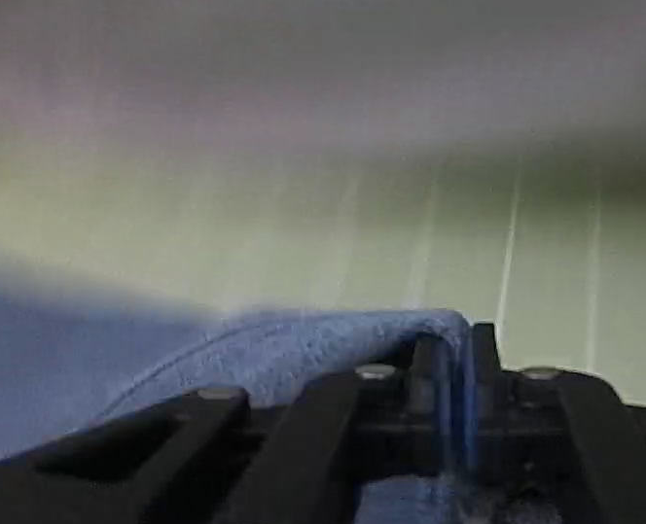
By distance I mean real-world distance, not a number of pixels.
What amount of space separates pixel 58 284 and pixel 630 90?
269 mm

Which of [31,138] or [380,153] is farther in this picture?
[31,138]

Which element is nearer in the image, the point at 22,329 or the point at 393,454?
the point at 393,454

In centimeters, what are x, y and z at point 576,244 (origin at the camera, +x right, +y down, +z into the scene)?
(11.2, -0.6, 31.0)

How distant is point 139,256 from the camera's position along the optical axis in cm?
34.1

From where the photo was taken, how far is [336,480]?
0.08 meters

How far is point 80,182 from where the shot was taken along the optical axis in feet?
1.25

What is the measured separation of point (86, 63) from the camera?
33.2 cm

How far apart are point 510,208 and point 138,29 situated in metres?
0.19

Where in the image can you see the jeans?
(340, 347)

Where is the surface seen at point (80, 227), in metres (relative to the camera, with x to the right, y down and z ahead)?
(-0.125, -0.014, 0.358)

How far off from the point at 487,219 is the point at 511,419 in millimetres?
241

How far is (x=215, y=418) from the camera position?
88mm

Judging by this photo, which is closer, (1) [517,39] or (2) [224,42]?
(1) [517,39]

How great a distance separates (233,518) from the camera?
0.07 m

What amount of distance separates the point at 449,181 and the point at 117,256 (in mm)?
162

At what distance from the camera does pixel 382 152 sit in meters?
0.32

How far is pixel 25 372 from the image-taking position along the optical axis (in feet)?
0.95
